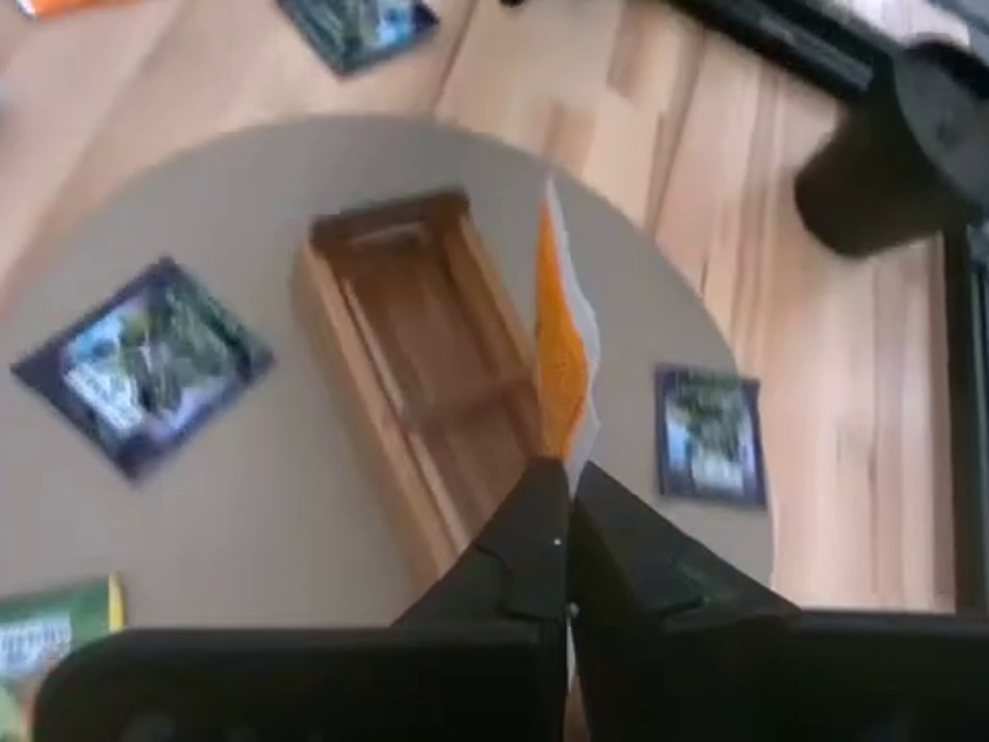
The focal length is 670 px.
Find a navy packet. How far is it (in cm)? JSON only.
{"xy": [145, 367], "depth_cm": 27.4}
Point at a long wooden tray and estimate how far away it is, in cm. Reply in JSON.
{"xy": [433, 382], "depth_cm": 31.4}
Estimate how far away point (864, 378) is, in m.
0.428
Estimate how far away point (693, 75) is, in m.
0.461
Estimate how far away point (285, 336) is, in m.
0.304
